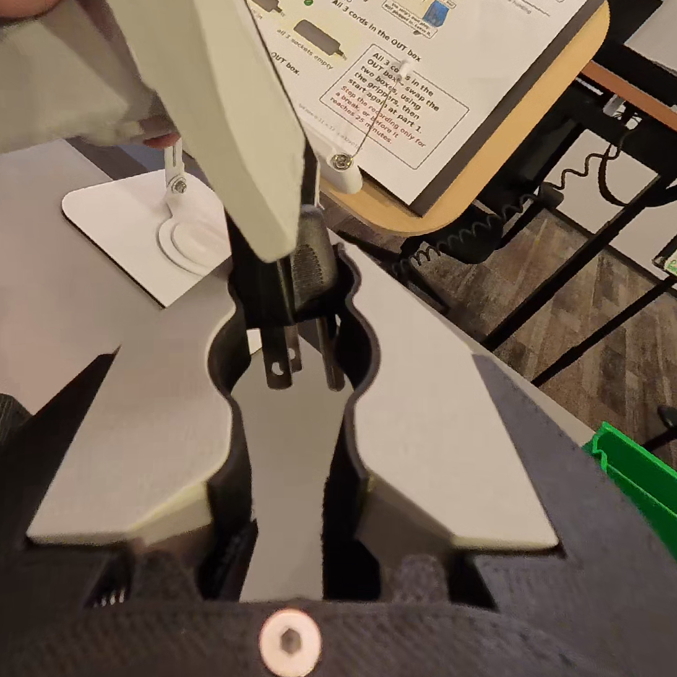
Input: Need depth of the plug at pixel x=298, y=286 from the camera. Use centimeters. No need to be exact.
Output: Close to 11 centimeters.
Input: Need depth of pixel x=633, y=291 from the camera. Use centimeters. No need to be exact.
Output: Close to 399 centimeters.
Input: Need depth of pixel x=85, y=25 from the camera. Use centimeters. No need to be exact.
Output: Close to 7 centimeters.
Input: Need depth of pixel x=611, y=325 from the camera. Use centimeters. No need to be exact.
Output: Close to 147 centimeters.
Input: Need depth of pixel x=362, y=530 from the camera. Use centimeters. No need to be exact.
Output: Close to 8 centimeters.
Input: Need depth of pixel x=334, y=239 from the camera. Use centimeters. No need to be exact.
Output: Close to 60 centimeters.
